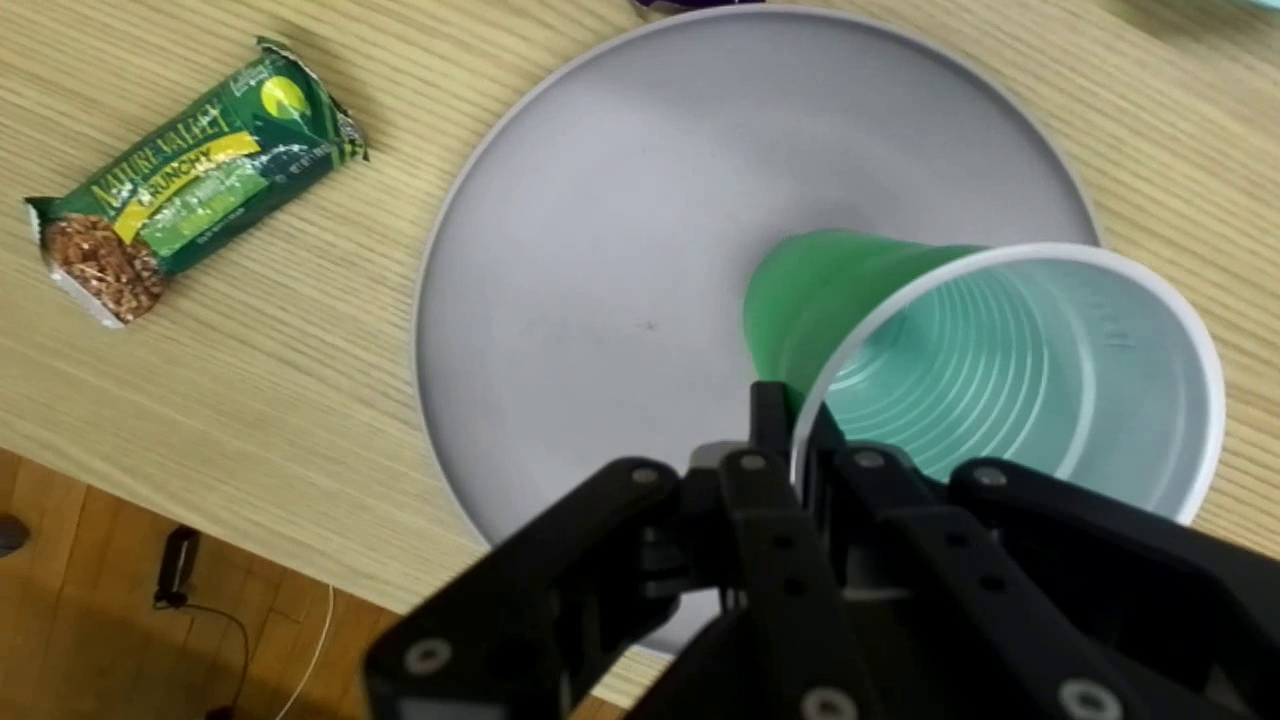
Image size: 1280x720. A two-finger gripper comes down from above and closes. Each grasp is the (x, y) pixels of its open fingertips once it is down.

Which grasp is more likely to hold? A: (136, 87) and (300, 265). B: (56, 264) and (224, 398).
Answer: A

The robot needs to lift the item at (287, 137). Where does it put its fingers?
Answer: [[146, 113], [261, 260]]

